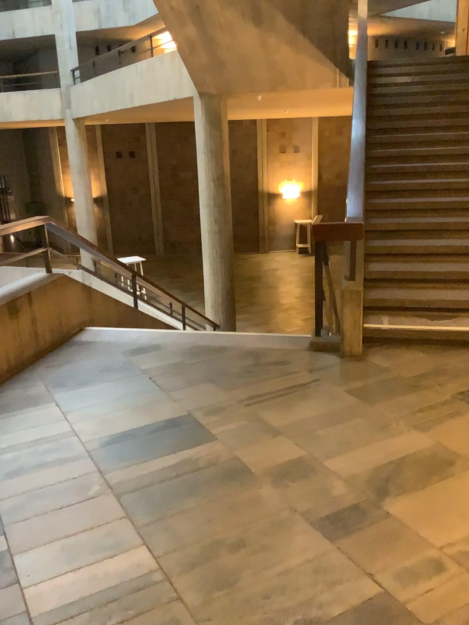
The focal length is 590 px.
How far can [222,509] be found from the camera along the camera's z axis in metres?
2.43

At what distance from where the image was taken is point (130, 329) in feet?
15.8

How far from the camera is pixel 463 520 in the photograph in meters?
2.29

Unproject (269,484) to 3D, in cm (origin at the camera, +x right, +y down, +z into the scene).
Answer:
(15, 76, 260)

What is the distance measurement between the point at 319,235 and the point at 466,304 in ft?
4.61

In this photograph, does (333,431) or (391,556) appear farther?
(333,431)

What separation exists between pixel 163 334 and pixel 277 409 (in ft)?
5.29

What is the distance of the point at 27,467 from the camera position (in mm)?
2786

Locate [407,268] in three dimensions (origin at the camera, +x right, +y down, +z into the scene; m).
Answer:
(1.45, -0.37, 4.90)

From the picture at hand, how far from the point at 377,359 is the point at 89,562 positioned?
2434 mm

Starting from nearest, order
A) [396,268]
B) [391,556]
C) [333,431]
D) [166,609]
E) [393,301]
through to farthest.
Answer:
[166,609] → [391,556] → [333,431] → [393,301] → [396,268]

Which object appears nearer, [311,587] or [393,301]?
[311,587]

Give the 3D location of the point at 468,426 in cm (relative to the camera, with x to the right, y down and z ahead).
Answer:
(121, 59, 303)

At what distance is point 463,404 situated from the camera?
3.29 metres

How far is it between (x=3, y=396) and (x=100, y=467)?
1145mm

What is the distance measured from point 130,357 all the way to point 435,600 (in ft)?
9.02

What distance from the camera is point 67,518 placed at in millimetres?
2412

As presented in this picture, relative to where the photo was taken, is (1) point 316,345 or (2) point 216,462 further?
(1) point 316,345

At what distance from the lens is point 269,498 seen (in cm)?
250

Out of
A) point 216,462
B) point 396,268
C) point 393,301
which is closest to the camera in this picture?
point 216,462

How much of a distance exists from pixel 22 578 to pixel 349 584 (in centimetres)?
114

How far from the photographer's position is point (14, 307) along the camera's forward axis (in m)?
3.99

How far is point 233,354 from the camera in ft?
13.9
